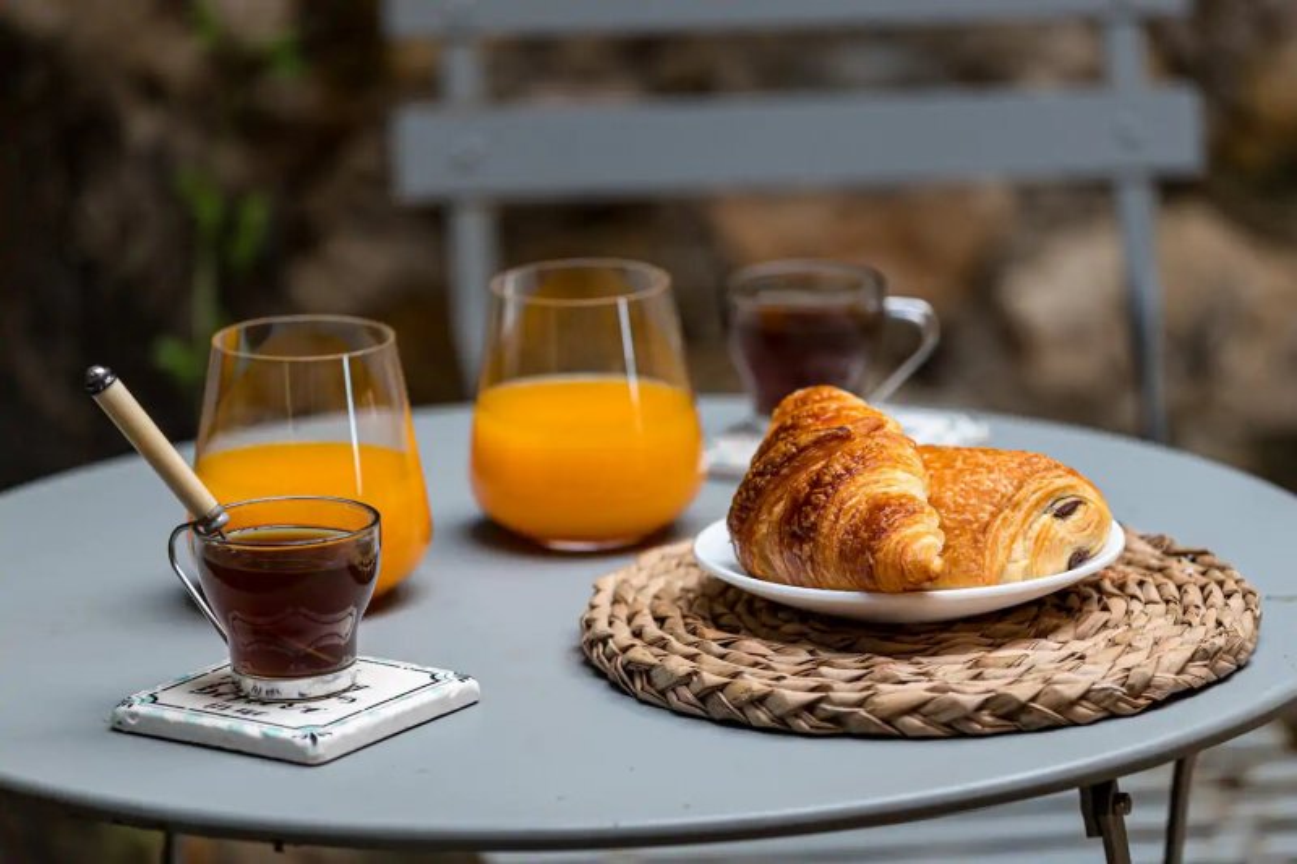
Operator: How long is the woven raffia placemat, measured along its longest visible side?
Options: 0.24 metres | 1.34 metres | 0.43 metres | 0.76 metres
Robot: 0.24 metres
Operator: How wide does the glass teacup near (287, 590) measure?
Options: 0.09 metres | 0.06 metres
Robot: 0.06 metres
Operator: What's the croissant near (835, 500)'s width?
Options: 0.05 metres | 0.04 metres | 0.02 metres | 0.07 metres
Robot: 0.07 metres
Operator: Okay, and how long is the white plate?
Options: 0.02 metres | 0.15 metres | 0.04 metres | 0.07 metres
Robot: 0.15 metres
